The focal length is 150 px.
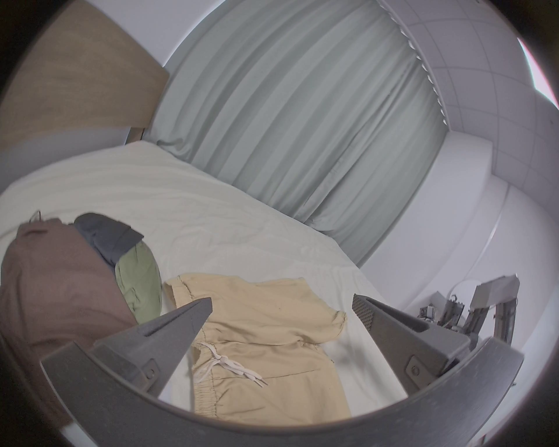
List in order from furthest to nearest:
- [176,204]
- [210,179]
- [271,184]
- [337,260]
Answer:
[271,184] > [337,260] > [210,179] > [176,204]

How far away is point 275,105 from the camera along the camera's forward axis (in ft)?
2.918

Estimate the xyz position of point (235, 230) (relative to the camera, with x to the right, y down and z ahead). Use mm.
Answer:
(-173, 27, 583)

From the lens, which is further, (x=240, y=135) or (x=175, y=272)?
(x=240, y=135)

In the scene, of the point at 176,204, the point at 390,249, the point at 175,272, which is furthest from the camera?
the point at 390,249

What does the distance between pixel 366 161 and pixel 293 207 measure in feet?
2.781

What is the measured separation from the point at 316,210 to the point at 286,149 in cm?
67.1

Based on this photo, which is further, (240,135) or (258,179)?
(258,179)

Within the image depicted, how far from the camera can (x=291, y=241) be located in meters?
0.837

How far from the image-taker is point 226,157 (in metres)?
0.988

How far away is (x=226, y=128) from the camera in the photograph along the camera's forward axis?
91.1 cm

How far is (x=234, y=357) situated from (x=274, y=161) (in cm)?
114.6

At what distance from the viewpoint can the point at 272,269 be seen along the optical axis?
511mm

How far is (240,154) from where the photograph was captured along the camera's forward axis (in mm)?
1013

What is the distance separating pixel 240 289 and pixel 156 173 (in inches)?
24.27

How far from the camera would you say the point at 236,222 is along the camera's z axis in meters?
0.645

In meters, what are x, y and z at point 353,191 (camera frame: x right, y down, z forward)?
(0.732, -0.326, 1.385)

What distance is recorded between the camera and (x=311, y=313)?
41.2cm

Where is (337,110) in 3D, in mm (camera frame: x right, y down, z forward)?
(469, -914, 990)

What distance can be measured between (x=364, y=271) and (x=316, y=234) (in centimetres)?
118.9

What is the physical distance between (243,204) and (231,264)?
21.77 inches

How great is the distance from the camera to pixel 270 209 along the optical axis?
3.908ft
